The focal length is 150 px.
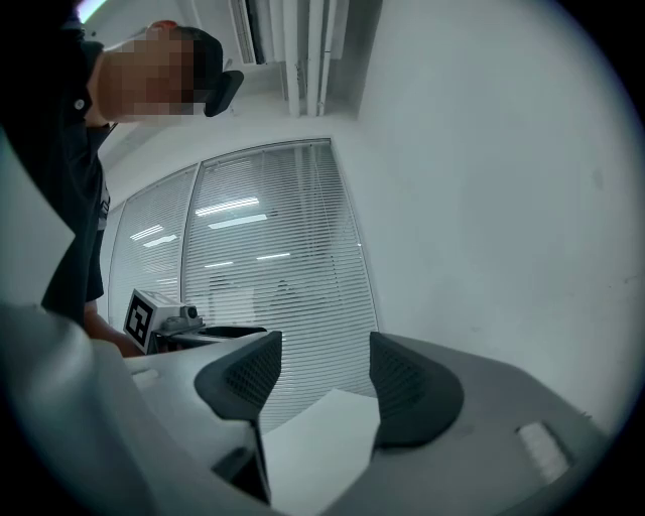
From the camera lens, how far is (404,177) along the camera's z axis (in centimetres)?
73.0

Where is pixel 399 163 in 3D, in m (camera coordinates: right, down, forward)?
(0.439, -0.520, 0.739)

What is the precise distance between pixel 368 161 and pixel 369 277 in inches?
33.04

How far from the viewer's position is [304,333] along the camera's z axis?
712 mm

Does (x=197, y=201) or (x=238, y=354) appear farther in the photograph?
(x=197, y=201)

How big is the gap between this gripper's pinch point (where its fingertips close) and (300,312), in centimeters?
68.3

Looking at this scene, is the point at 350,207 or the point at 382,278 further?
the point at 350,207

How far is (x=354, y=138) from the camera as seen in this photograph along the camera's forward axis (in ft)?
3.481

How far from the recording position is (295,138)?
1017 millimetres

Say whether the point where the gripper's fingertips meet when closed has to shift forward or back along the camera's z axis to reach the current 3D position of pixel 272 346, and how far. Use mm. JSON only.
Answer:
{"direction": "back", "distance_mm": 23}

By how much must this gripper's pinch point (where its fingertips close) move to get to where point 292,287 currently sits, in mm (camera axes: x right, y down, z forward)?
(-146, 117, 661)

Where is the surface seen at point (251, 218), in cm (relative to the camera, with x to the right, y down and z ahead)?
(-42.6, -22.0, 85.2)

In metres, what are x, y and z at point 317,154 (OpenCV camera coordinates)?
(-0.034, -0.740, 1.006)

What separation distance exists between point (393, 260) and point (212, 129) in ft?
6.505

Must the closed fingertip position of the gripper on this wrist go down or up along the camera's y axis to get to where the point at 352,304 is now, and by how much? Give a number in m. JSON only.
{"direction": "down", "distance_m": 0.206}

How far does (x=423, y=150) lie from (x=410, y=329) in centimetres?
91.3

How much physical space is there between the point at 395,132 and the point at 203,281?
4.630 ft

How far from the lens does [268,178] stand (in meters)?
0.930

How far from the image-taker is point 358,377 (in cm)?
65.6

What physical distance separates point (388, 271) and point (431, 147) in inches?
25.52

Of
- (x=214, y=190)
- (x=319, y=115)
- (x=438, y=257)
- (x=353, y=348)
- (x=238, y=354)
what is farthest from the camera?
(x=319, y=115)

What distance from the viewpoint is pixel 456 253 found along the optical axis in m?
0.508

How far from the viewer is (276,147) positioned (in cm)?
100.7

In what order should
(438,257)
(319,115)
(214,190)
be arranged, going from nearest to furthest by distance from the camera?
(438,257) → (214,190) → (319,115)

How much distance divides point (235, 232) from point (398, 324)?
105.8 cm

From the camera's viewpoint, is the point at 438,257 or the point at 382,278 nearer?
the point at 438,257

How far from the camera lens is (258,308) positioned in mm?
730
